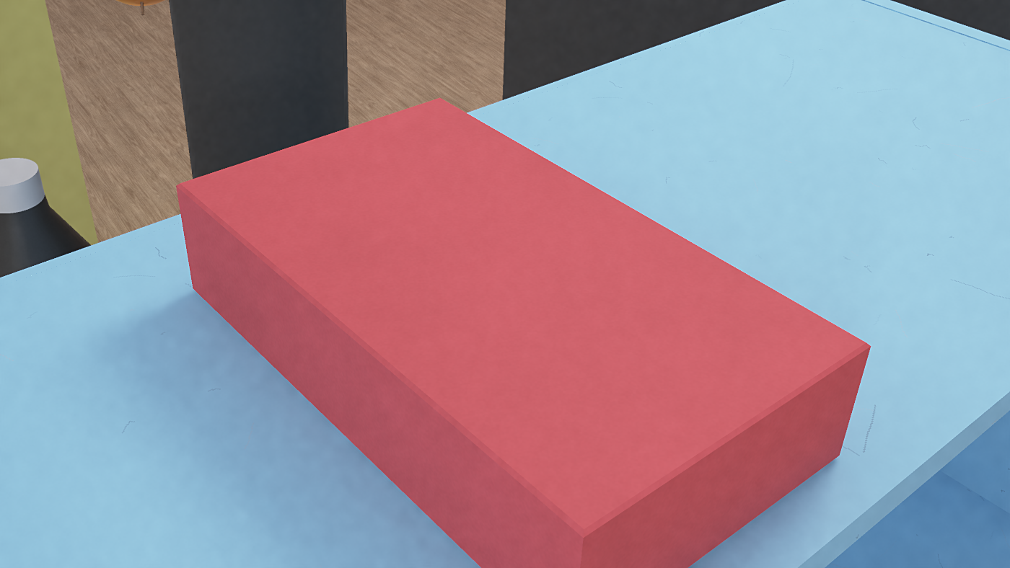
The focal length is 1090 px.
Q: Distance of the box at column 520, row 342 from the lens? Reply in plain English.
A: It's roughly 21.8cm from the lens.
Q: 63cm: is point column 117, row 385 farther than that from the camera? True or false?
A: false
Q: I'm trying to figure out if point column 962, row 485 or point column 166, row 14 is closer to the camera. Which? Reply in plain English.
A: The closer one is point column 962, row 485.
